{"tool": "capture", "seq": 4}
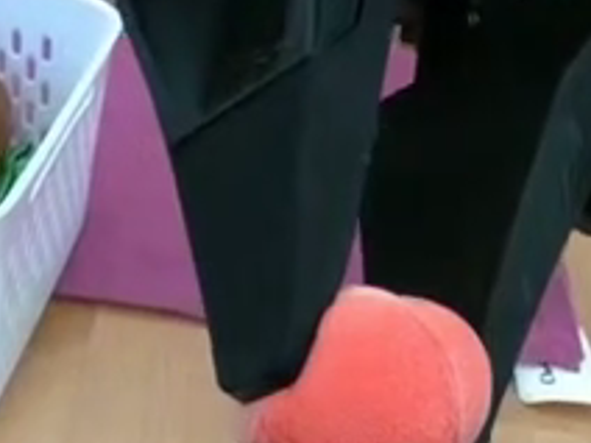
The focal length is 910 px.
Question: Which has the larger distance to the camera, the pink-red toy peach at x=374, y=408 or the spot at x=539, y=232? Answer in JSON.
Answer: {"answer": "spot at x=539, y=232"}

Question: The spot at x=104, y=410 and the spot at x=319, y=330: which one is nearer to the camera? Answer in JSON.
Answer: {"answer": "spot at x=319, y=330"}

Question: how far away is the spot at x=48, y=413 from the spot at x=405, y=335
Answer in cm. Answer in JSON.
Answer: {"answer_cm": 20.4}

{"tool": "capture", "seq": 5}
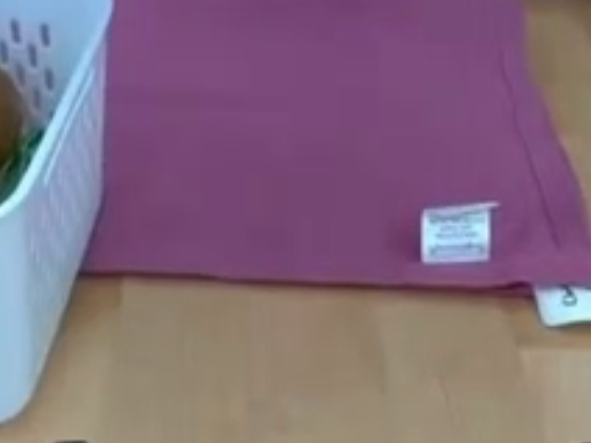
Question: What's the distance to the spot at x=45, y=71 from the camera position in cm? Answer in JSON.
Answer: {"answer_cm": 33.4}

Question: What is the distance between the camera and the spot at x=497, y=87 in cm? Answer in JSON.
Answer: {"answer_cm": 44.7}

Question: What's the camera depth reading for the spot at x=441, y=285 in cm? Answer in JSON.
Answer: {"answer_cm": 33.3}

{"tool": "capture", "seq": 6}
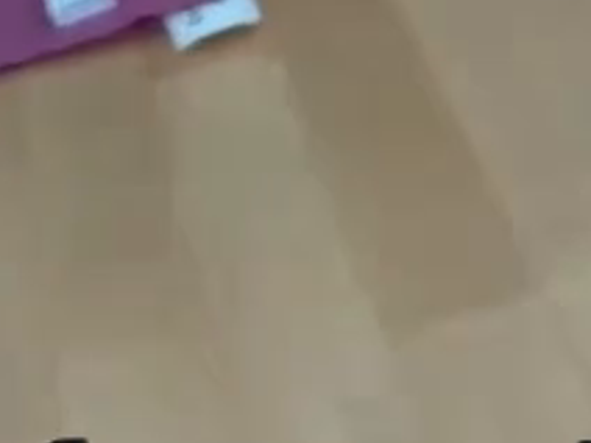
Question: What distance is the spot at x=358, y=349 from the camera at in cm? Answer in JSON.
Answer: {"answer_cm": 24.9}

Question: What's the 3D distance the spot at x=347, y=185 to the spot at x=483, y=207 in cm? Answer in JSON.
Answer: {"answer_cm": 4.3}

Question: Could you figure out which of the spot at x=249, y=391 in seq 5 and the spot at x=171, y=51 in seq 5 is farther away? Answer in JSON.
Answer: {"answer": "spot at x=171, y=51 in seq 5"}

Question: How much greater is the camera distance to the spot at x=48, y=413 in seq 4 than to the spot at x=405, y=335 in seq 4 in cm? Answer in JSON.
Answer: {"answer_cm": 17.8}

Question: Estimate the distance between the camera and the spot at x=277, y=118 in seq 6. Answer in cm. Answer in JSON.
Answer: {"answer_cm": 31.1}

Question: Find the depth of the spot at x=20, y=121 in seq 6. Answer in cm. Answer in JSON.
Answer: {"answer_cm": 32.6}

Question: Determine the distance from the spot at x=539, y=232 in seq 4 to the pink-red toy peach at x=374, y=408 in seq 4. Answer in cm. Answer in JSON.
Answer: {"answer_cm": 4.9}

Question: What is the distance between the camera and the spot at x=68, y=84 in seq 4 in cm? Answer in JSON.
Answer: {"answer_cm": 32.3}

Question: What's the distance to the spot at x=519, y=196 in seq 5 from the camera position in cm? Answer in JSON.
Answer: {"answer_cm": 37.9}

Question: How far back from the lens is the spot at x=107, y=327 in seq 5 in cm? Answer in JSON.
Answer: {"answer_cm": 30.6}

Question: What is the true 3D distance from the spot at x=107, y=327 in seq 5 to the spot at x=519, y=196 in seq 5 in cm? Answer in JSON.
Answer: {"answer_cm": 17.8}

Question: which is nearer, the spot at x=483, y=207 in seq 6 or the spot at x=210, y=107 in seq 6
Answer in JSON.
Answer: {"answer": "spot at x=483, y=207 in seq 6"}

